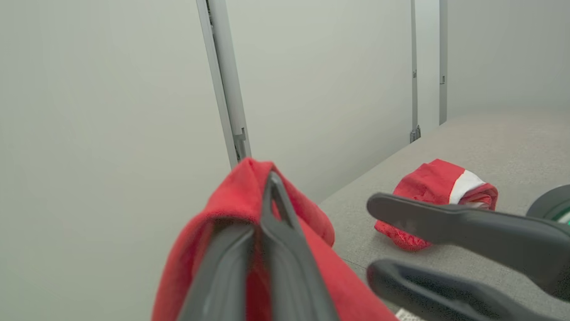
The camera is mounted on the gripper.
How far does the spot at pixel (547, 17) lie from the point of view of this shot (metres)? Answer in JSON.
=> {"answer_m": 1.076}
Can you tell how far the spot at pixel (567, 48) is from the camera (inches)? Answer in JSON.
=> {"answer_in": 41.8}
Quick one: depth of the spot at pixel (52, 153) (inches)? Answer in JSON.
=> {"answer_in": 19.3}
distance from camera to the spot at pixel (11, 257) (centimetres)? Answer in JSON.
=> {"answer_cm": 46.2}
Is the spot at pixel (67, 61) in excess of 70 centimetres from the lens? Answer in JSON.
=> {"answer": false}
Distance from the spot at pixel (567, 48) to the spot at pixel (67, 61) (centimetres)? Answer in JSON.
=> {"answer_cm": 146.3}
